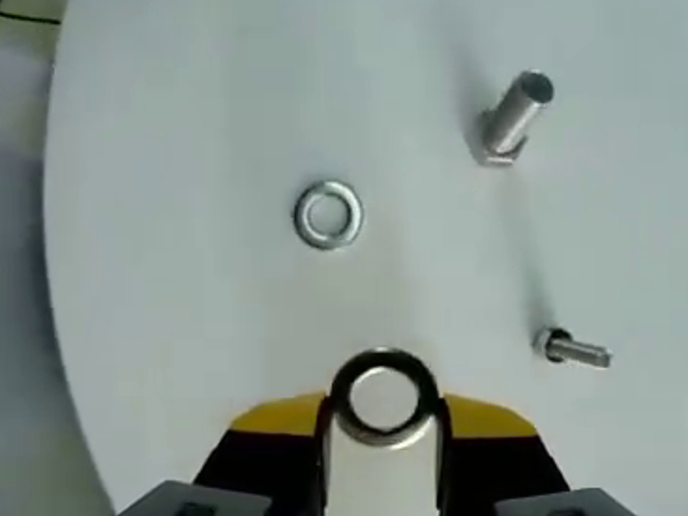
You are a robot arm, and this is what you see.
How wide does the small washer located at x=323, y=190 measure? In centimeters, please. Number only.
3.6
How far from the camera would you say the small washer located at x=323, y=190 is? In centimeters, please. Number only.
21.4
